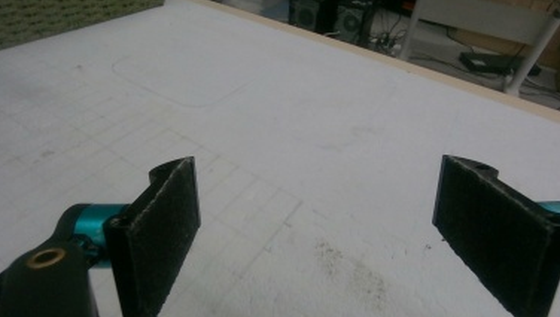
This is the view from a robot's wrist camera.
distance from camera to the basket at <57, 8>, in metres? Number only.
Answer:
0.400
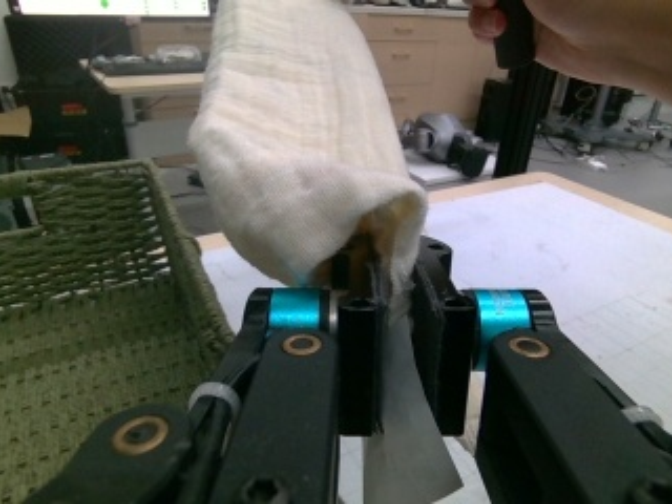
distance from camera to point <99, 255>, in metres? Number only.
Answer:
0.391
